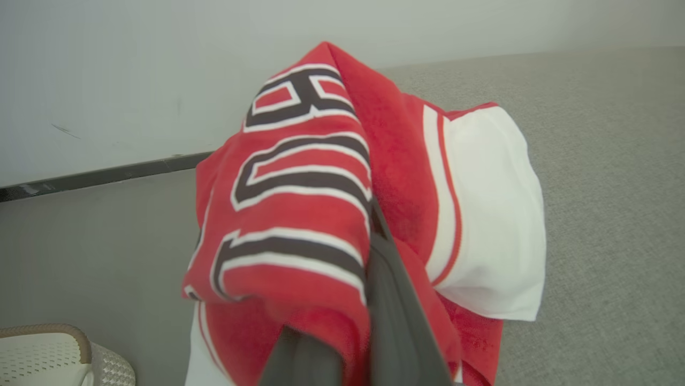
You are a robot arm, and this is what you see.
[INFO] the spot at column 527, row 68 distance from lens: 0.34 meters
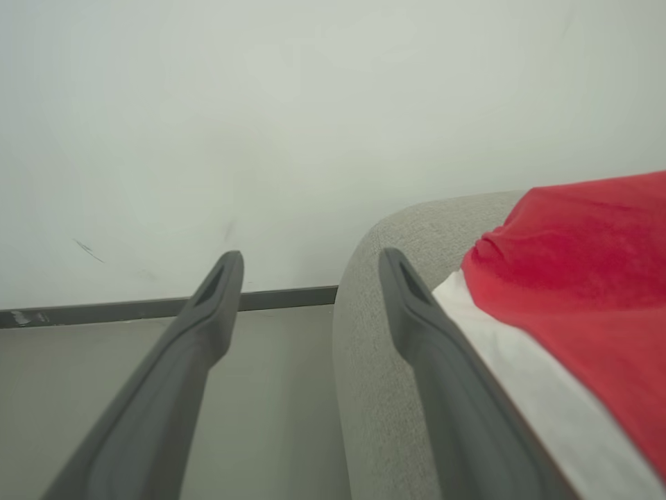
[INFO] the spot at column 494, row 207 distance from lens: 0.33 meters
